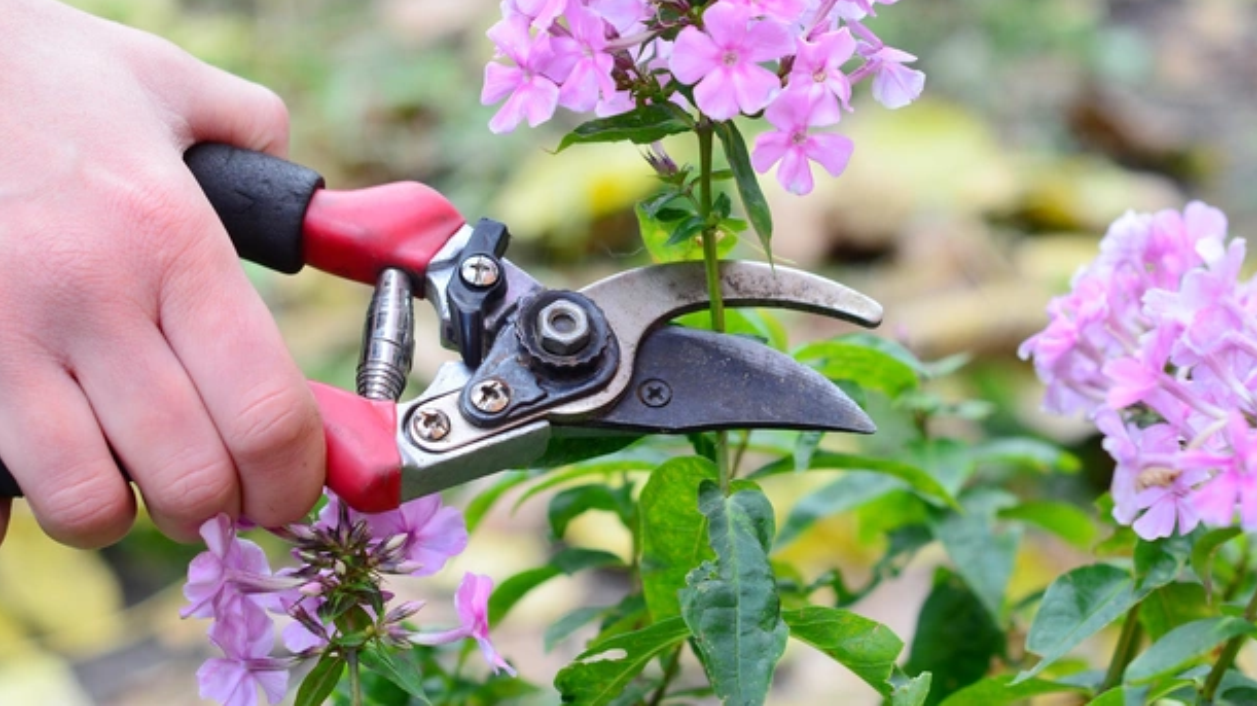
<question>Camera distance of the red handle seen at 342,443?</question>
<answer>19.3 inches</answer>
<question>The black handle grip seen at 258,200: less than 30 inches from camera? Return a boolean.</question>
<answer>true</answer>
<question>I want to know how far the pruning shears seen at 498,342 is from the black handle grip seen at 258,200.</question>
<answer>2.5 inches</answer>
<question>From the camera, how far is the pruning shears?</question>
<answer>20.3 inches</answer>
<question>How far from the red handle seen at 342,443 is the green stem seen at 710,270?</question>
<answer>3.4 inches</answer>
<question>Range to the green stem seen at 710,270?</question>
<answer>20.1 inches</answer>
